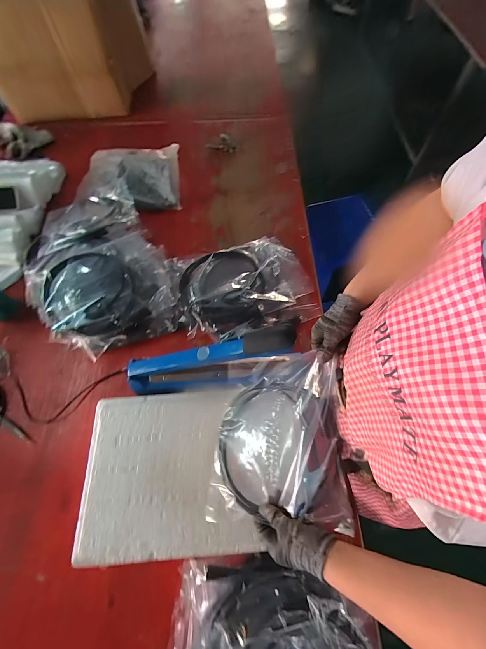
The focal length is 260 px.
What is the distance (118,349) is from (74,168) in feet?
3.019

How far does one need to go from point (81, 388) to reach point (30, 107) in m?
1.330

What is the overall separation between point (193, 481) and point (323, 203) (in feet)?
3.685

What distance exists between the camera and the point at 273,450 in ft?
1.492

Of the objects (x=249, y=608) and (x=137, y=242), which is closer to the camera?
(x=249, y=608)

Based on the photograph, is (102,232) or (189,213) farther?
(189,213)

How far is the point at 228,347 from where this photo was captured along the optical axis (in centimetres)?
45.8

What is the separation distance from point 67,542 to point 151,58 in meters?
1.899

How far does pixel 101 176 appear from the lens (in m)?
0.913

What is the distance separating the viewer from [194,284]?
0.734 metres

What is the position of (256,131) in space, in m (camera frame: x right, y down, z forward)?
(0.052, -0.700, 0.971)

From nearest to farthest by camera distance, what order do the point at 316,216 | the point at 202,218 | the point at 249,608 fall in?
the point at 249,608 < the point at 202,218 < the point at 316,216

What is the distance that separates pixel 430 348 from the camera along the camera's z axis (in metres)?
0.230

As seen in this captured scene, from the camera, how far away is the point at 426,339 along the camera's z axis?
236 millimetres

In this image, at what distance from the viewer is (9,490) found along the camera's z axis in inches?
20.71

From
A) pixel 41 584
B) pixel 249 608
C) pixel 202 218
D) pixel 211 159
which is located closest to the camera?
pixel 249 608

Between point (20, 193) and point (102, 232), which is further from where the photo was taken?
point (20, 193)

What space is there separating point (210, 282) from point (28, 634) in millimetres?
757

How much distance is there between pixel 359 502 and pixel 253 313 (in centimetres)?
45.9

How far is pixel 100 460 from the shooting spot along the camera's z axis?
50.2 cm

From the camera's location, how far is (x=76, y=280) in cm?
68.6

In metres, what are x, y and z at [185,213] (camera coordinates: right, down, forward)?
(-0.187, -0.361, 0.870)

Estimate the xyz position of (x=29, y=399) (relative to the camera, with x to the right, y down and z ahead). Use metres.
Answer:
(-0.506, 0.181, 0.625)
